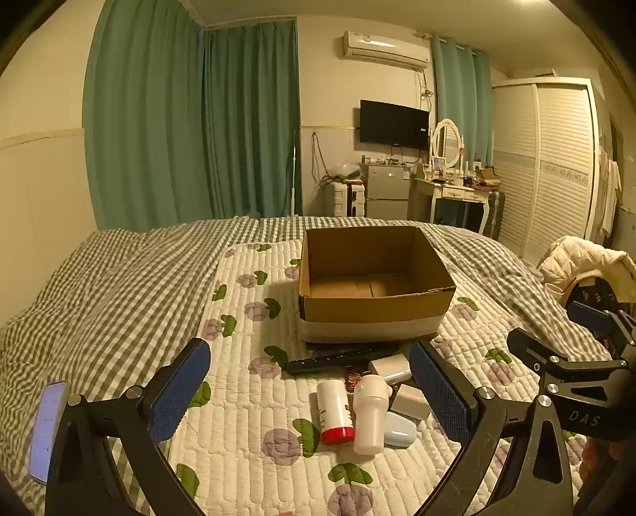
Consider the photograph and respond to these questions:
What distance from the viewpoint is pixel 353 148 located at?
2.102 meters

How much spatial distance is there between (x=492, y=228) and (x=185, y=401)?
285.9cm

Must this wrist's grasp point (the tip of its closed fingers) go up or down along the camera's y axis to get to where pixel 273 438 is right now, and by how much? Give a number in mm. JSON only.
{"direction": "down", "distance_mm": 151}

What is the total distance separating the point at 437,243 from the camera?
23.91 inches

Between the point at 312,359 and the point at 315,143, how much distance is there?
2218 millimetres

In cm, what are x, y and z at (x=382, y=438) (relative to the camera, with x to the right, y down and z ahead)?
(7.9, 17.9, 20.8)

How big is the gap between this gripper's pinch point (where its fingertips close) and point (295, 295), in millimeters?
323

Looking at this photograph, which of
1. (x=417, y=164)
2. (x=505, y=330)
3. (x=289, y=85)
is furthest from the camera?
(x=417, y=164)

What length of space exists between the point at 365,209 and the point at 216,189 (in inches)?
56.33

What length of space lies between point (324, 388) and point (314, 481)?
0.114m

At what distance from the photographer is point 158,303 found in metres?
0.336

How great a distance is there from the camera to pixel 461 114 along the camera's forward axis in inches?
72.28

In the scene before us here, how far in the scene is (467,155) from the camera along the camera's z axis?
2048 millimetres

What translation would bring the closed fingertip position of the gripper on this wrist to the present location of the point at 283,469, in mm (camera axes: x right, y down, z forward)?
(-26, 171, 61)

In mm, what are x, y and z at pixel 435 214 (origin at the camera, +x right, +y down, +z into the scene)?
(1278, -578, 2183)

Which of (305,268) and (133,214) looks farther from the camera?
(133,214)

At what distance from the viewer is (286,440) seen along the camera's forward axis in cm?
22.2

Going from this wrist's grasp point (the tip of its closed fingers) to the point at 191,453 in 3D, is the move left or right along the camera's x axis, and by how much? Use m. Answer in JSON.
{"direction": "left", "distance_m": 0.133}

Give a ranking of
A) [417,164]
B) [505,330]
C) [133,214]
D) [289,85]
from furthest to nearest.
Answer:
1. [417,164]
2. [289,85]
3. [133,214]
4. [505,330]

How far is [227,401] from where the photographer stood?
10.09 inches

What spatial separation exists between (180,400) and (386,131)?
248.9 cm

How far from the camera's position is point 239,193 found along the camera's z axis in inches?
89.80

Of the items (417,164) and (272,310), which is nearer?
(272,310)

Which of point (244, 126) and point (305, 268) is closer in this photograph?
point (305, 268)

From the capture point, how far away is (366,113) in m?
1.896

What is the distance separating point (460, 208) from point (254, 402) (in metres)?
2.771

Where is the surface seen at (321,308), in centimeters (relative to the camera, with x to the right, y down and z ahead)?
(1.6, 4.6, 30.3)
